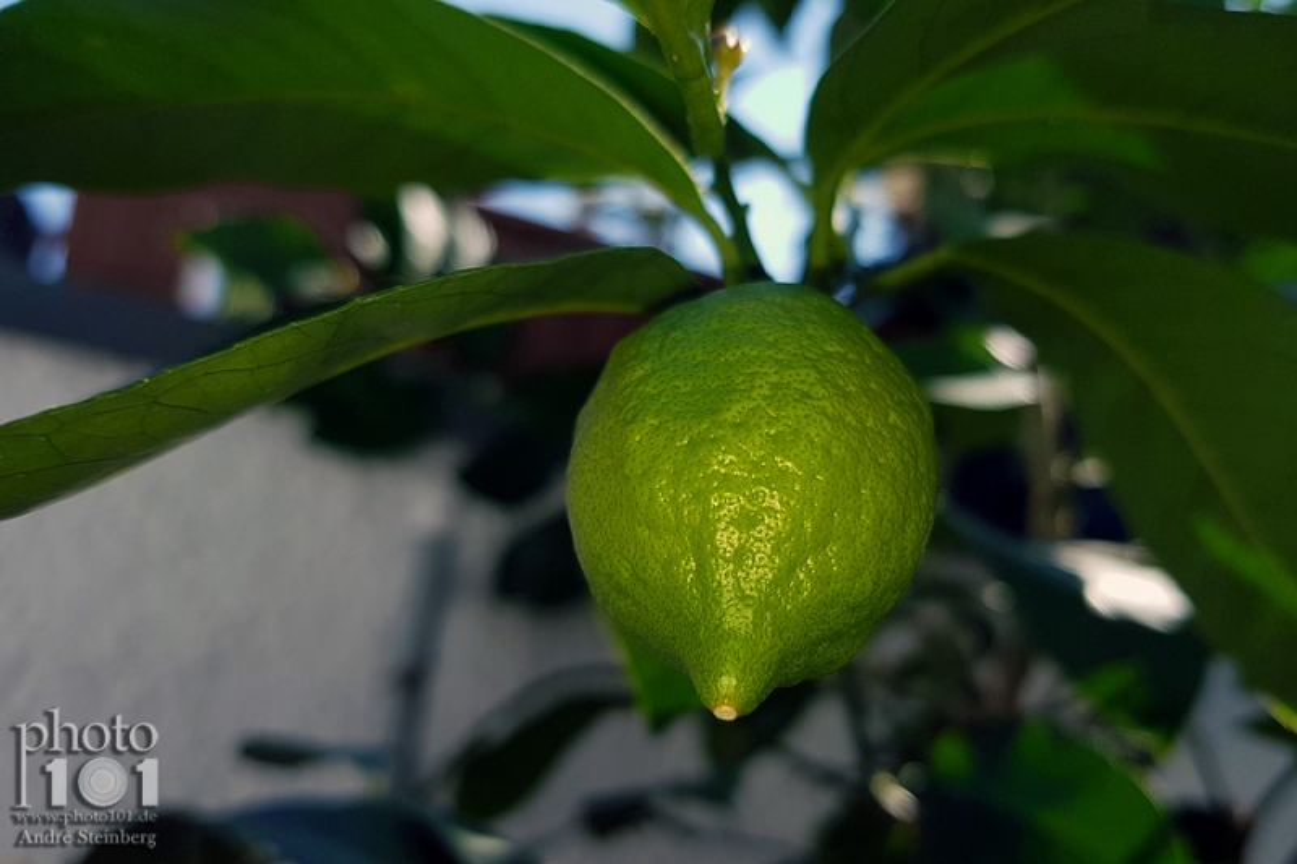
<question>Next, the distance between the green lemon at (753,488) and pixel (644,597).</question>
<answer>2.2 centimetres.</answer>
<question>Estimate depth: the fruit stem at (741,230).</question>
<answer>22.5 centimetres.</answer>
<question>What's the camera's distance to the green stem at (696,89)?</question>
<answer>19.5 centimetres.</answer>
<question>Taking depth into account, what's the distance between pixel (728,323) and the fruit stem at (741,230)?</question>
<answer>4.5 centimetres.</answer>
